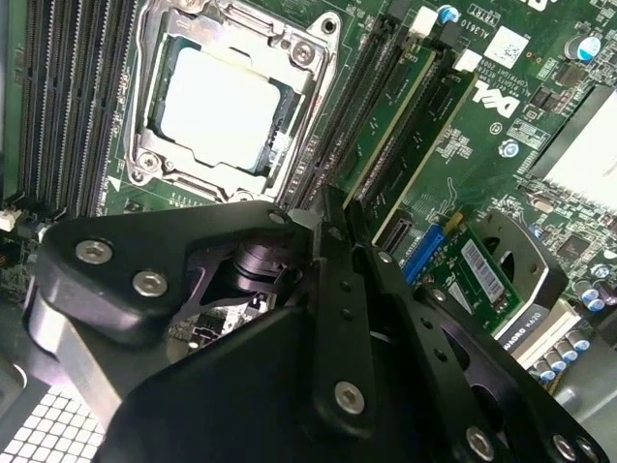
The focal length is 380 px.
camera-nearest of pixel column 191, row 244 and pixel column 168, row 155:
Pixel column 191, row 244
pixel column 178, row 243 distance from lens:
84mm
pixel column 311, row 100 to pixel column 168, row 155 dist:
69mm
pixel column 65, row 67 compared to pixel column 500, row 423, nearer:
Pixel column 500, row 423
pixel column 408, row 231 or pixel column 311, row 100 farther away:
Pixel column 408, row 231
